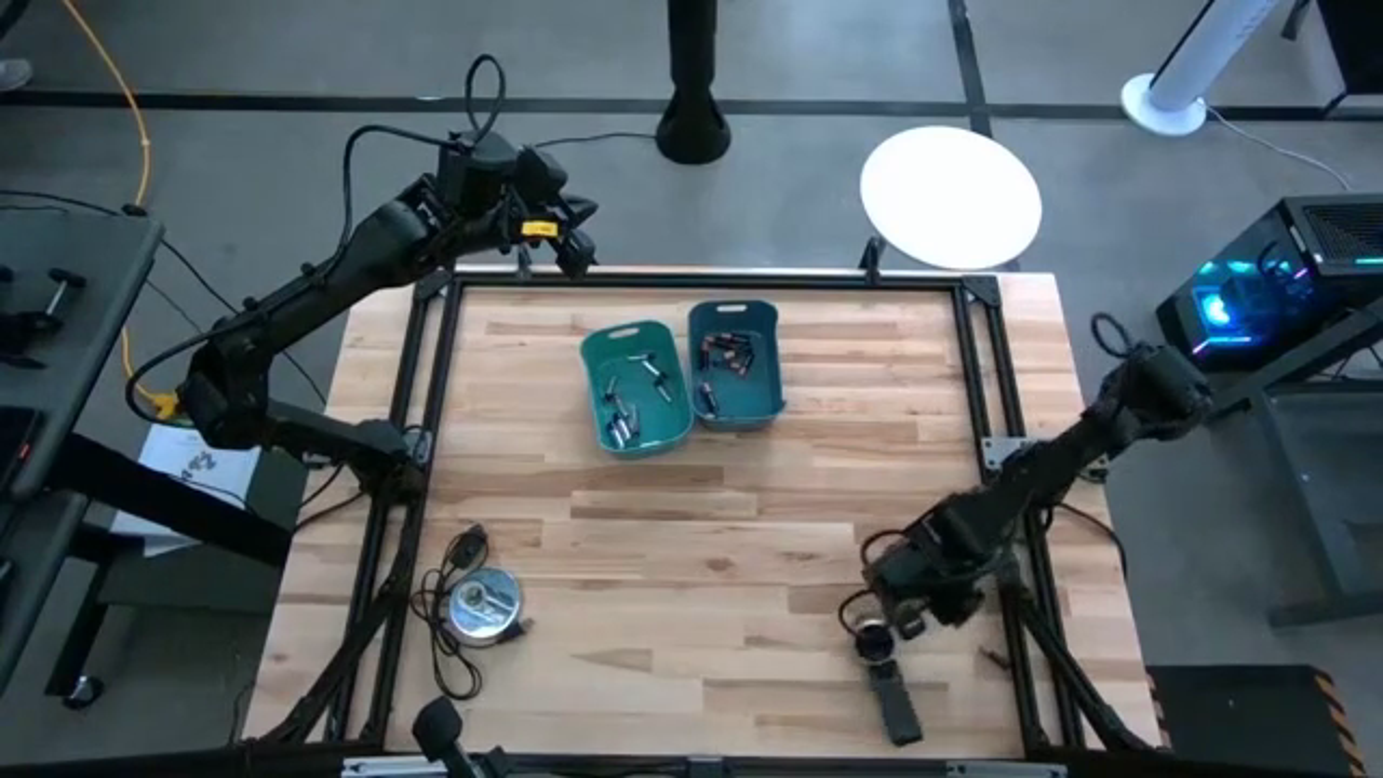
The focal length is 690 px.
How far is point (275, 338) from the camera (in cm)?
65.2
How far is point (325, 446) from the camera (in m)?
0.819
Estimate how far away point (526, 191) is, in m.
0.759
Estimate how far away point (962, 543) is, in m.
0.736
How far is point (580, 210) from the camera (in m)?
0.841
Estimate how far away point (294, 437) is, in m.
0.771
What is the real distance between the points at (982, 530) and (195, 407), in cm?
80.3
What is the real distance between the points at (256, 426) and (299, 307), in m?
0.134
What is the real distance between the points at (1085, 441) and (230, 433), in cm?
83.6
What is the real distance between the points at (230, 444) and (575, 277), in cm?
38.9
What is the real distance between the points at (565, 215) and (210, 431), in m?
0.426
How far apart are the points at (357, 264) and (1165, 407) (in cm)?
81.0
